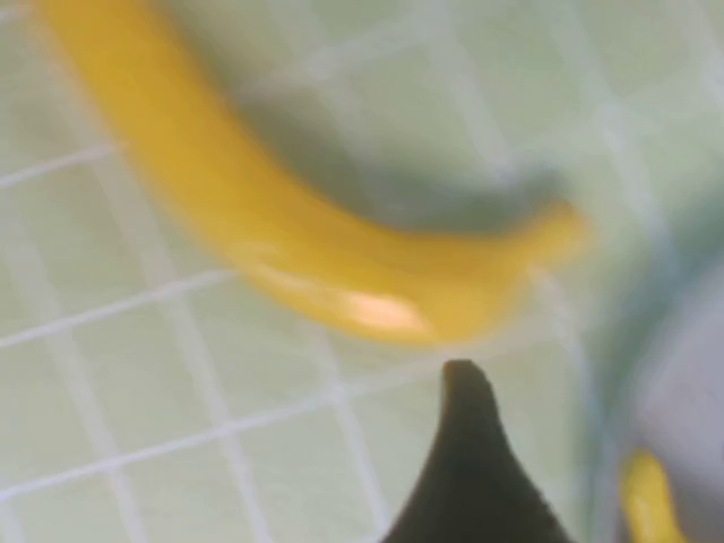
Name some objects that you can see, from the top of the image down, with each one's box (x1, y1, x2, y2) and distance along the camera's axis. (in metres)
yellow object: [34, 0, 583, 344], 0.188 m
yellow object: [622, 451, 688, 543], 0.223 m

